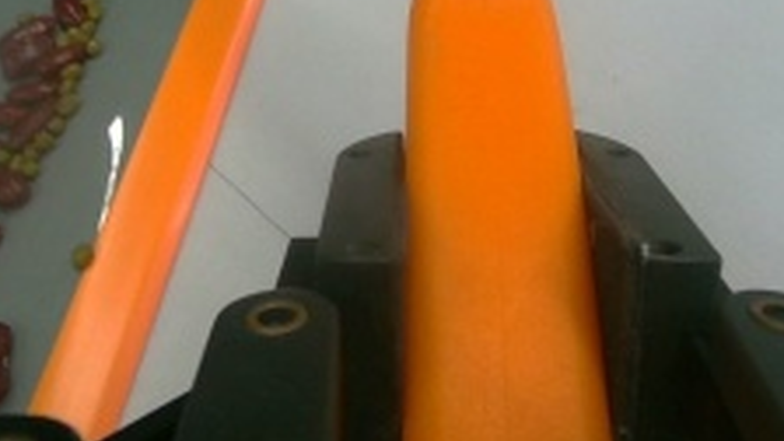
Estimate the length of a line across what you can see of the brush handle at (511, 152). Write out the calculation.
True size ≈ 2.1 cm
Endpoints: (406, 159), (574, 149)
Apparent size = sqrt((574 - 406)^2 + (159 - 149)^2) = 168 px
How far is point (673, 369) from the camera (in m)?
0.076
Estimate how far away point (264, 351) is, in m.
0.066
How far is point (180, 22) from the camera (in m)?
0.214
